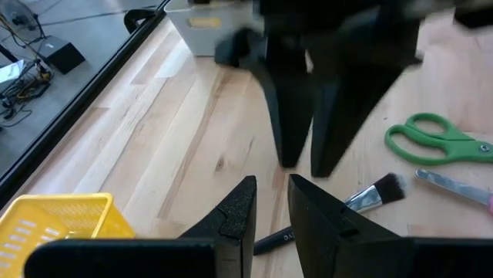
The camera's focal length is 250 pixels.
Query: Teleop here — fingers closer to the black-shafted brush at x=386, y=191 or the scissors at x=463, y=149? Answer in a sentence.
Result: For the black-shafted brush at x=386, y=191 versus the scissors at x=463, y=149, the item nearer the tool tip is the black-shafted brush.
